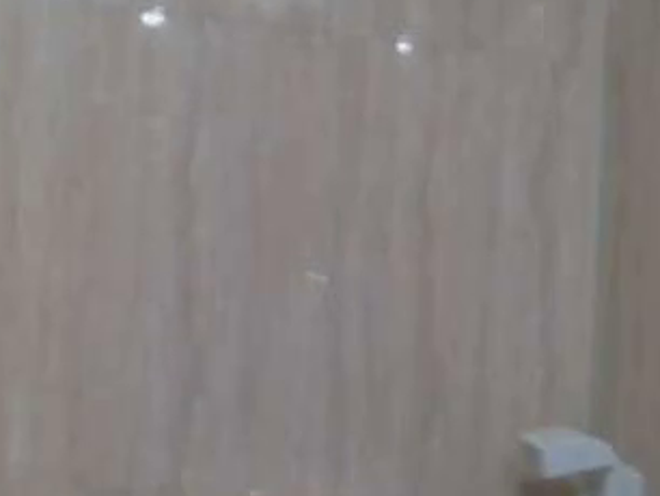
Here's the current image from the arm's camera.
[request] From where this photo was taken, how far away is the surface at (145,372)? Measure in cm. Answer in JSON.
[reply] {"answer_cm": 97.5}
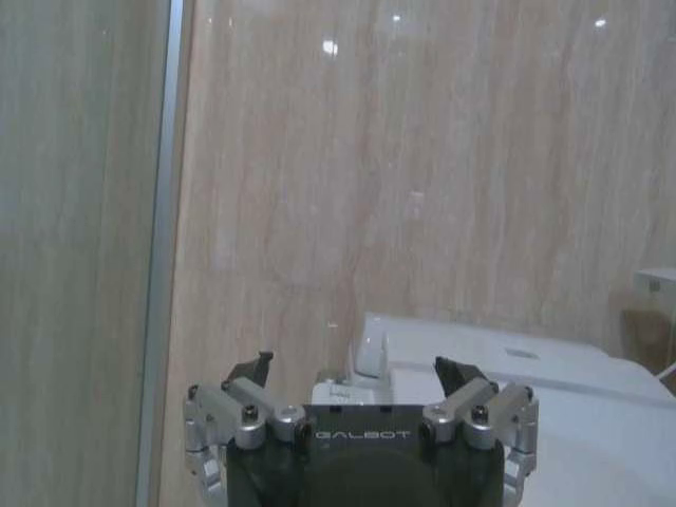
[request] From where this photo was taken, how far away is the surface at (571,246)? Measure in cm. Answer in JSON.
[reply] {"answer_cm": 69.2}
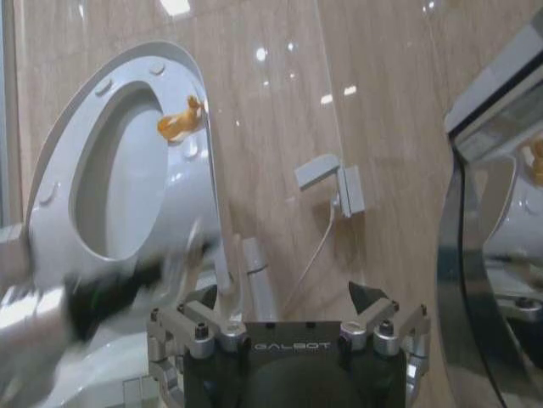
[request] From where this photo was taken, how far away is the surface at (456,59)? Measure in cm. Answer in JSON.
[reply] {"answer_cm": 23.4}
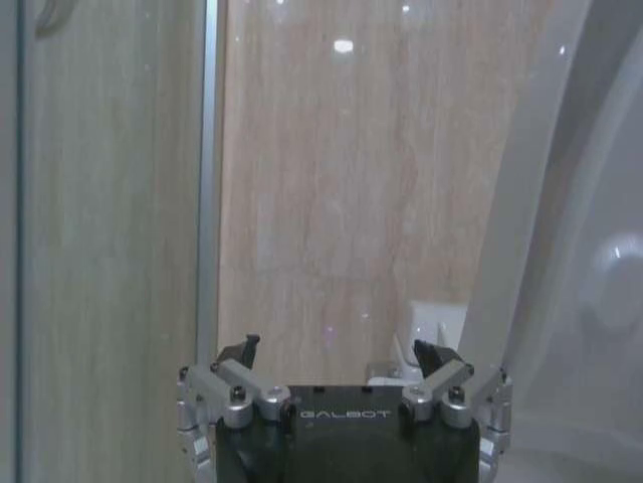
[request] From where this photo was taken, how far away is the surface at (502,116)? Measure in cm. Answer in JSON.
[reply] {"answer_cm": 65.5}
